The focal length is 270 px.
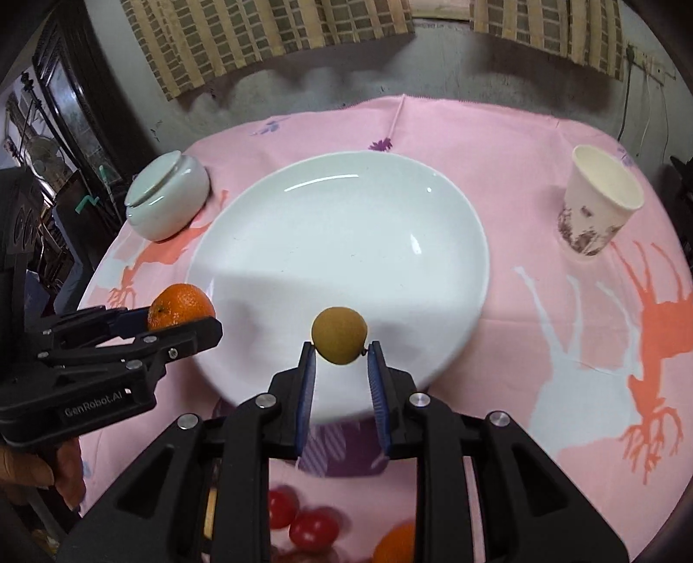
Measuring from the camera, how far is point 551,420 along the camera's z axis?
0.394 feet

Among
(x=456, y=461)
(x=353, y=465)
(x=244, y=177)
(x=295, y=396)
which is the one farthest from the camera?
(x=244, y=177)

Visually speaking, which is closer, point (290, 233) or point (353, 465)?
point (353, 465)

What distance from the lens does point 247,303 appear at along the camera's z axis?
0.222 metres

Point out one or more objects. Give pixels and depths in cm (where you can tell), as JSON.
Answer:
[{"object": "small round yellow-brown fruit", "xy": [340, 342], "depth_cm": 11.1}, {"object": "white plate", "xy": [338, 243], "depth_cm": 23.3}, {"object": "paper cup", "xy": [600, 199]}, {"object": "upturned white bowl", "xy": [167, 195], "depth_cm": 27.1}]

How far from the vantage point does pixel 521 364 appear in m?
0.148

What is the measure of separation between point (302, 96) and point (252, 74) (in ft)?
0.682

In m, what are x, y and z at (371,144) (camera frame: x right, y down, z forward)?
(0.034, -0.170, 0.294)

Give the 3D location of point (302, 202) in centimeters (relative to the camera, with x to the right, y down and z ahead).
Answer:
(-4.2, -8.4, 26.6)

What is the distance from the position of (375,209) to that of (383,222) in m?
0.018

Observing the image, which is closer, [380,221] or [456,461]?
[456,461]

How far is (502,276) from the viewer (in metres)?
0.183

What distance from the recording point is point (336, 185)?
10.32 inches

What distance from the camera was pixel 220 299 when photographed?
0.228 metres

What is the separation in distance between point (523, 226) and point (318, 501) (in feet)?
0.902

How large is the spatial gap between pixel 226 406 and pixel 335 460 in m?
0.096

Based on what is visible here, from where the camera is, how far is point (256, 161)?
0.330m

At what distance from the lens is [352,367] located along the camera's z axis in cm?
17.3
